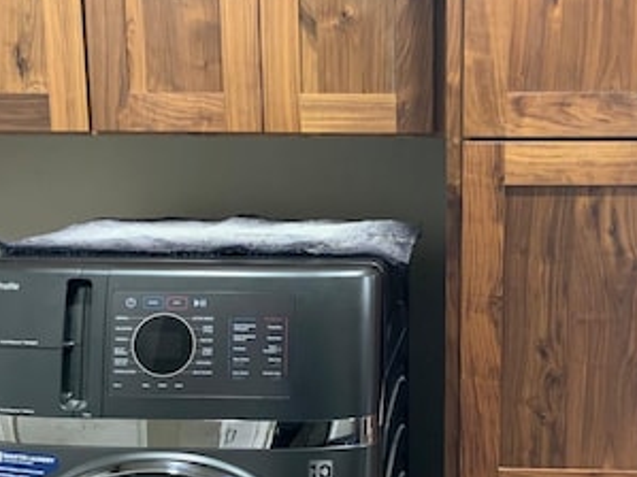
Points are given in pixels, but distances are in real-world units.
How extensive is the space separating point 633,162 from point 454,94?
0.98ft

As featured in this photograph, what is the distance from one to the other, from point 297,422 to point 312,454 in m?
0.05

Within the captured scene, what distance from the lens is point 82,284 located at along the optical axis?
1596 mm

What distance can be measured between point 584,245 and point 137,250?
734 mm

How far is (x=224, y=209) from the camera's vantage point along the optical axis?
2277 millimetres

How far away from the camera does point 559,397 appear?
1.63 metres

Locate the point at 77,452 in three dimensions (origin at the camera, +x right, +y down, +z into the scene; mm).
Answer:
(-363, 326, 1564)

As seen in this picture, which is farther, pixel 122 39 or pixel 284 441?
pixel 122 39

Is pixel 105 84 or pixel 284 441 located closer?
pixel 284 441

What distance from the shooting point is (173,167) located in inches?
89.7

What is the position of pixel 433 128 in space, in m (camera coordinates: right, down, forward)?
(0.21, -0.20, 1.86)

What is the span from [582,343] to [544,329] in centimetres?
7

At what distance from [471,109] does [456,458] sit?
0.57m

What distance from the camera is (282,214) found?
2.25 m

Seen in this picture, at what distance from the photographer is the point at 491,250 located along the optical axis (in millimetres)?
1615

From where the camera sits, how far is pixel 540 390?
1.64 m

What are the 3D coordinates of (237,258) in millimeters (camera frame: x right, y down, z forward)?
(-128, 34, 1659)

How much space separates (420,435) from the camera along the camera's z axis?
7.38 feet

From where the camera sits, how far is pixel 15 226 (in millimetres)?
2366

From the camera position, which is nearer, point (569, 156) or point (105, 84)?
point (569, 156)

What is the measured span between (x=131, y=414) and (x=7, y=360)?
0.21 m
